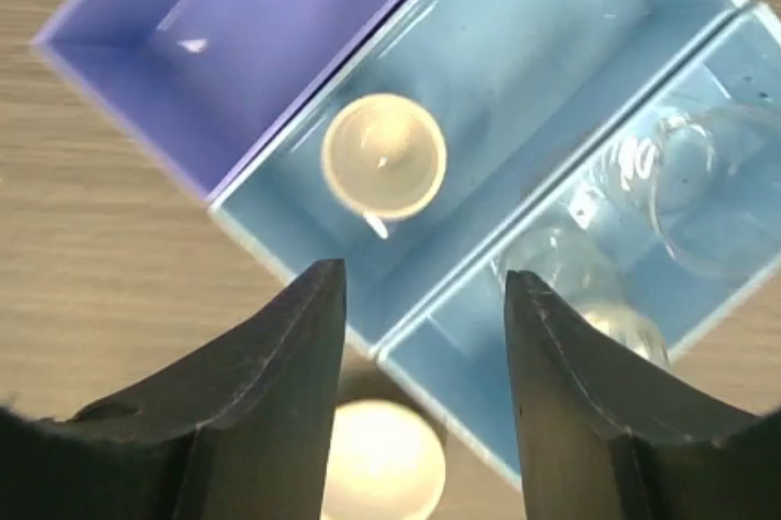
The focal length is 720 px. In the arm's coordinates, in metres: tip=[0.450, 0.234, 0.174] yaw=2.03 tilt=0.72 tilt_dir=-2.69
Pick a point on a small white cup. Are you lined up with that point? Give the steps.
Small white cup: at (385, 154)
Going straight down, the gripper lands at: (426, 202)
Error right in the picture ~ -0.015 m
Error up in the picture ~ 0.017 m
Picture right, in the arm's axes = (cos(yaw), sin(yaw)) = (cos(2.03), sin(2.03)) = (-0.443, 0.896)
Picture up, in the arm's axes = (-sin(yaw), cos(yaw)) = (-0.896, -0.443)
Move = error right * picture right + error up * picture up = -0.015 * (-0.443, 0.896) + 0.017 * (-0.896, -0.443) = (-0.009, -0.021) m
Target = tip + move = (0.450, 0.234) + (-0.009, -0.021) = (0.441, 0.213) m
Distance to move = sqrt((-0.009)**2 + (-0.021)**2) = 0.023 m
Lined up (within 0.02 m)? 0.023 >= 0.02, so no
